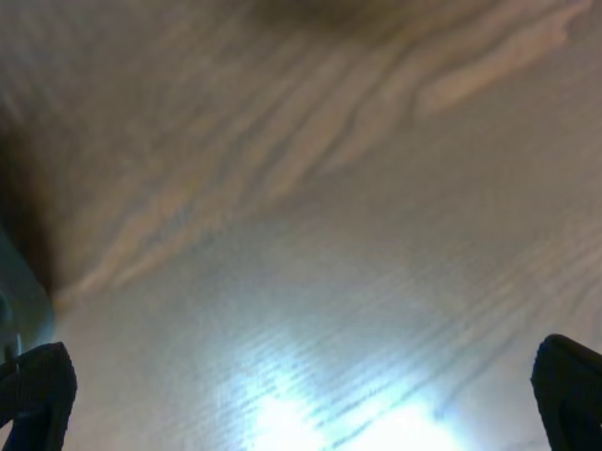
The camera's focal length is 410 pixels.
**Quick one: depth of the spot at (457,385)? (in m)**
roughly 0.26 meters

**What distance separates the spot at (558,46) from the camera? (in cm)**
roughly 24 centimeters

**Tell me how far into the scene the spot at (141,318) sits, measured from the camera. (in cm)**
roughly 27 centimeters

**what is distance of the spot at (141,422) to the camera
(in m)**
roughly 0.28 meters

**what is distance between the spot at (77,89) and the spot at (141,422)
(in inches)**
roughly 9 inches

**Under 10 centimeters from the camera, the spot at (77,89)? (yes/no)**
no

